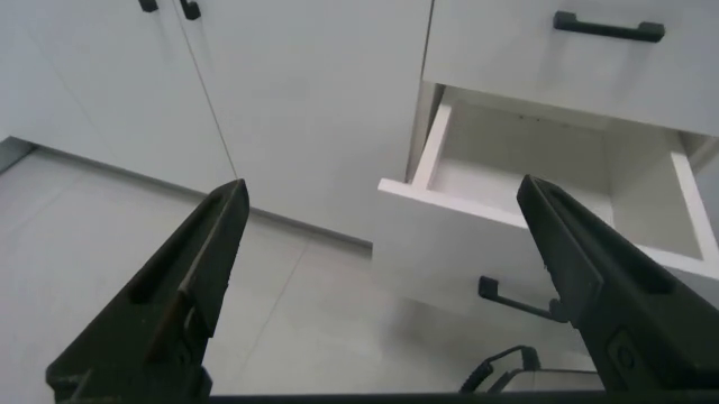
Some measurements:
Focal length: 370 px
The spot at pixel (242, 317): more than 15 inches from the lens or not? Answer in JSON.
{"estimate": true}
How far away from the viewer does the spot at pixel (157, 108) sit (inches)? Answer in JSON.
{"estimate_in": 29.3}
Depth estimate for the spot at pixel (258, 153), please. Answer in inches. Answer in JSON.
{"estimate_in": 29.4}
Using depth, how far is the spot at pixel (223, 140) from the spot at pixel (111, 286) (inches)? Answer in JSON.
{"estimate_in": 19.0}
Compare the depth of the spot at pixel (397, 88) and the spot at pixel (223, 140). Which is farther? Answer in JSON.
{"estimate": "spot at pixel (223, 140)"}
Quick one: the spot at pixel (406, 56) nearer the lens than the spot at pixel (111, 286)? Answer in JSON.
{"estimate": true}
